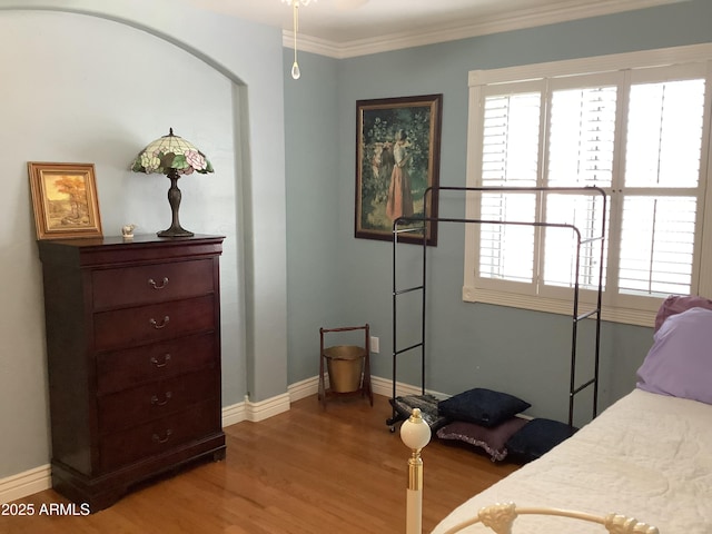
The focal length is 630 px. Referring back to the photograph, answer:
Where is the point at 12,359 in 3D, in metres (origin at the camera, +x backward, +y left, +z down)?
(-2.97, 1.61, 0.43)

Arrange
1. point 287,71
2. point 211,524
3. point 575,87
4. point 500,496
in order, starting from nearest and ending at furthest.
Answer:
point 500,496 → point 211,524 → point 575,87 → point 287,71

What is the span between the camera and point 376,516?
2.88m

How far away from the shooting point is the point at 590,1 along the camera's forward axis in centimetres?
330

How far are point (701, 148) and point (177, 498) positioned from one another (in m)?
3.03

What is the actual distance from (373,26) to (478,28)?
0.64 metres

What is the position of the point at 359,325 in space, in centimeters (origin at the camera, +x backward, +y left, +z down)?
(-464, -3, 43)

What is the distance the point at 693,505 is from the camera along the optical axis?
173 cm

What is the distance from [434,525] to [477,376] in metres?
1.36

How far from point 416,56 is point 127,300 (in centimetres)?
238

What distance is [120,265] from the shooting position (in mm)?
2914

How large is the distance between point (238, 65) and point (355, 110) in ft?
3.24

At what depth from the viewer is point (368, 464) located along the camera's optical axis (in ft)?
11.2

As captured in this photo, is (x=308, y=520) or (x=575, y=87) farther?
(x=575, y=87)

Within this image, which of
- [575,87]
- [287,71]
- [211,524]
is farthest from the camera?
[287,71]

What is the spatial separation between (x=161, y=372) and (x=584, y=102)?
2613 millimetres

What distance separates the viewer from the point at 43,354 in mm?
3078

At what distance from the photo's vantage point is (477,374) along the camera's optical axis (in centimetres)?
401

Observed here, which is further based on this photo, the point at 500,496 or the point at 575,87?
the point at 575,87

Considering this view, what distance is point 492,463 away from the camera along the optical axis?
3.45m

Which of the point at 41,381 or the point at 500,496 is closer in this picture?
the point at 500,496

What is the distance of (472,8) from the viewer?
349cm

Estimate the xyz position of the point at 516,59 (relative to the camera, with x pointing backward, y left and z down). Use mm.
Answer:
(-3639, -921, -1189)
